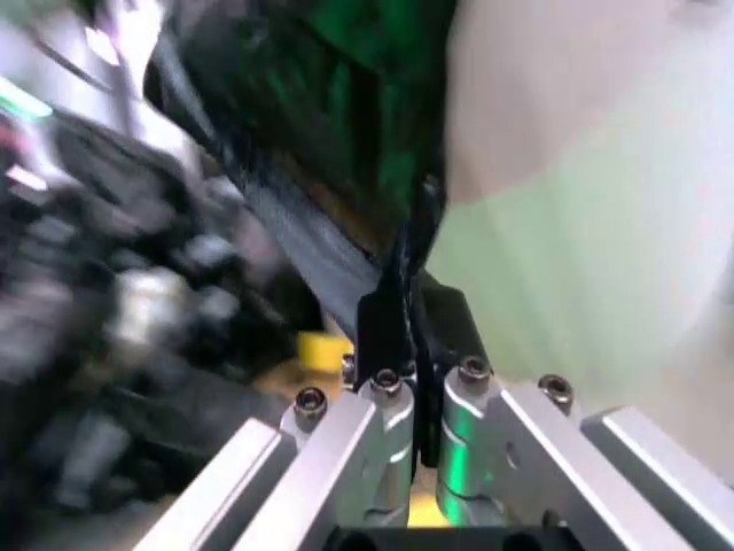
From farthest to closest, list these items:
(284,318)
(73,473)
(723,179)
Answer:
(284,318)
(73,473)
(723,179)

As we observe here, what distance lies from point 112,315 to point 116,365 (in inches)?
2.62

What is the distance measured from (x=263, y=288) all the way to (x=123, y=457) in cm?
32.8

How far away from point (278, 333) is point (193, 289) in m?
0.175

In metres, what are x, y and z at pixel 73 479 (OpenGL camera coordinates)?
(-0.432, -0.224, -0.554)

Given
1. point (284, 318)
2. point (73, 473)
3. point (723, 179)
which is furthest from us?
point (284, 318)

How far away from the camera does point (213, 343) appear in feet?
2.279

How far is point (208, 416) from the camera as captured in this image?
2.006 feet

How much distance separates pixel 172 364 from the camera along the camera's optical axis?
2.154 ft

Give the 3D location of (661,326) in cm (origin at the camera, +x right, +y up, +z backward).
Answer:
(29.9, -3.5, -36.9)

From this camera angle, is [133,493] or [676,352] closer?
[676,352]

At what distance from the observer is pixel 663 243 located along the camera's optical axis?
34.1 cm

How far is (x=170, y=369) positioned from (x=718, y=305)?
741 mm

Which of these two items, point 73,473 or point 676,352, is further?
point 73,473

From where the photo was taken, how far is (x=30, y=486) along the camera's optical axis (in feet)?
1.743

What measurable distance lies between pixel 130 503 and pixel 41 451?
0.136 m

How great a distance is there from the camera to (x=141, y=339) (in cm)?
65.0

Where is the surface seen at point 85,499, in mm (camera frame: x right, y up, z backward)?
(-413, -246, -552)

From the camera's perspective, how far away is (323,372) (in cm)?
66.8

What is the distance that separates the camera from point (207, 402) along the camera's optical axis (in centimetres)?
62.6

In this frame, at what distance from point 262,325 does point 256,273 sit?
3.53 inches

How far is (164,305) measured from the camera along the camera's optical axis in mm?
681
